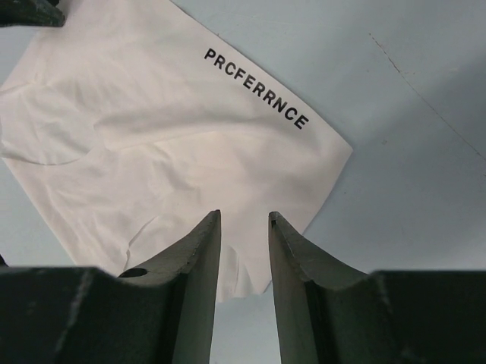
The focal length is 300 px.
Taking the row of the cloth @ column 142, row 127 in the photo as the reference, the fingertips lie below it.
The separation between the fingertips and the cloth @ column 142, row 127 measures 0.121 m.
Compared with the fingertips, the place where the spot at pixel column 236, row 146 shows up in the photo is higher.
